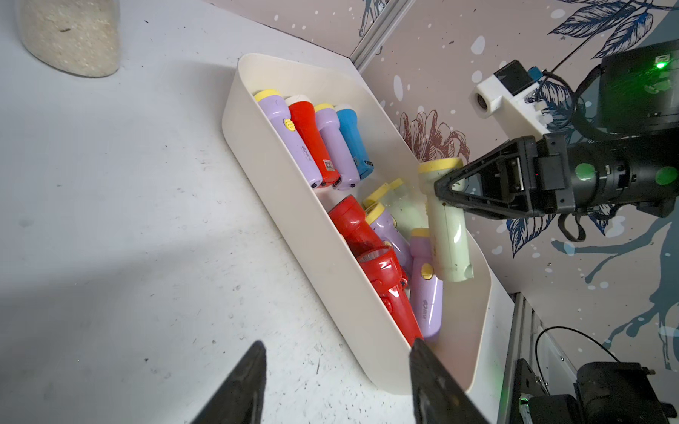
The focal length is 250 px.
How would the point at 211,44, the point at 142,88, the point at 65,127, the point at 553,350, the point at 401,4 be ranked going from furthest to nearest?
1. the point at 401,4
2. the point at 553,350
3. the point at 211,44
4. the point at 142,88
5. the point at 65,127

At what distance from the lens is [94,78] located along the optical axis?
22.2 centimetres

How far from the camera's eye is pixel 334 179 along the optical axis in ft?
1.085

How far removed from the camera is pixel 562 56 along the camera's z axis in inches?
19.33

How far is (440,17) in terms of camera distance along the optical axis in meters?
0.605

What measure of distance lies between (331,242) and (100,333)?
155mm

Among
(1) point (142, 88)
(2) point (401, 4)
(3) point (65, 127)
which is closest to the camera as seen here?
(3) point (65, 127)

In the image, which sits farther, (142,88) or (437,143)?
(437,143)

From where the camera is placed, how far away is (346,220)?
286mm

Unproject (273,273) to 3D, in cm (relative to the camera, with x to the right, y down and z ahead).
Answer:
(-6.3, 5.4, 24.2)

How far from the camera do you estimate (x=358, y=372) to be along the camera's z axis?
0.249 metres

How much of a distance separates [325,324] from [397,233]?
5.59 inches

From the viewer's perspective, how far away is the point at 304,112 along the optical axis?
333 mm

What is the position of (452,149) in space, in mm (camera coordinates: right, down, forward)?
(289, -152, 653)

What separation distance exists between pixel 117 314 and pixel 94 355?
0.022 meters

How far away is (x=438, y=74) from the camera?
0.635m

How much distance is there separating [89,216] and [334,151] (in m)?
0.259

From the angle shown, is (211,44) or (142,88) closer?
(142,88)

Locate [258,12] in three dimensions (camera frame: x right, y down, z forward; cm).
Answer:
(-16.1, -37.1, 49.3)

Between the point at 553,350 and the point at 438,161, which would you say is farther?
the point at 553,350

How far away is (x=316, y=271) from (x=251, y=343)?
0.245 ft

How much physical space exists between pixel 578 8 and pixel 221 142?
66.2 cm

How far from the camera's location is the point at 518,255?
617 mm
